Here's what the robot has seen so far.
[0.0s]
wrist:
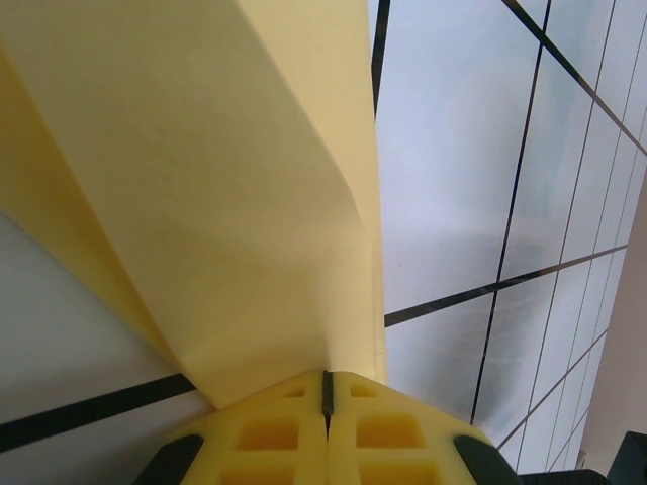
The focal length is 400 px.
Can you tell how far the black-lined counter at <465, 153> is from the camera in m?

Roughly 0.126 meters from the viewpoint.

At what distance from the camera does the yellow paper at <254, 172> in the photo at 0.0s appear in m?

Estimated at 0.071 meters.

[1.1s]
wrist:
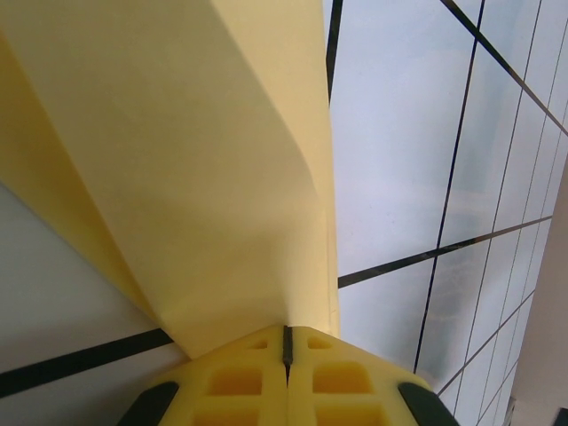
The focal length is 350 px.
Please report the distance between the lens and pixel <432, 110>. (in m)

0.136 meters from the camera.

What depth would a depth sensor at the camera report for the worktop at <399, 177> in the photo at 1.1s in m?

Estimated at 0.127 meters.

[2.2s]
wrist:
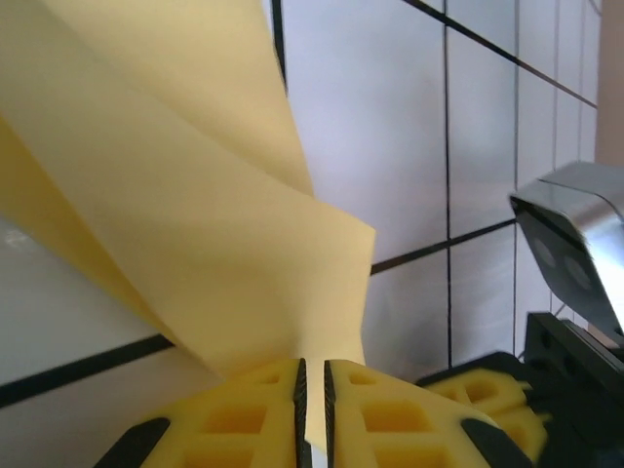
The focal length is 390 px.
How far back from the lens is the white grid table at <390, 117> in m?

Around 0.142 meters.

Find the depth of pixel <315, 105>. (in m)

About 0.113 meters from the camera.

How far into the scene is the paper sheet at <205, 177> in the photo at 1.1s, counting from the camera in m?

Its depth is about 0.069 meters.

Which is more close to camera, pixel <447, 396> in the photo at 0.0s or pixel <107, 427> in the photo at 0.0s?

Pixel <107, 427> in the photo at 0.0s is the nearer one.

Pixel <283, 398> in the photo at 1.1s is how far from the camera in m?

About 0.060 meters from the camera.

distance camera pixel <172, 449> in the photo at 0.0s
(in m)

0.061 meters from the camera.

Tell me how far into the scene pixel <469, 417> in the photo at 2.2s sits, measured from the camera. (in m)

It's roughly 0.064 meters from the lens.

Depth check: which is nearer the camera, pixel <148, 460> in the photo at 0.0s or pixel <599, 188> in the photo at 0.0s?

Pixel <148, 460> in the photo at 0.0s.

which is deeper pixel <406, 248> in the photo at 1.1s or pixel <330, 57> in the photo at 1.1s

Pixel <406, 248> in the photo at 1.1s is farther.

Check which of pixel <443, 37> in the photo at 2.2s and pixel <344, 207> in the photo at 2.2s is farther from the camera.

Pixel <443, 37> in the photo at 2.2s is the farther one.

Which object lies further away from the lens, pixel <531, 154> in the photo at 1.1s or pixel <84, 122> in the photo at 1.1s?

Pixel <531, 154> in the photo at 1.1s, I'd say.

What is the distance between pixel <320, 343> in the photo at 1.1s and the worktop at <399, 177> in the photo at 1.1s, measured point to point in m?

That's roughly 0.072 meters.

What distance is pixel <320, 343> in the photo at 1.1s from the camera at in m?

0.080 meters.

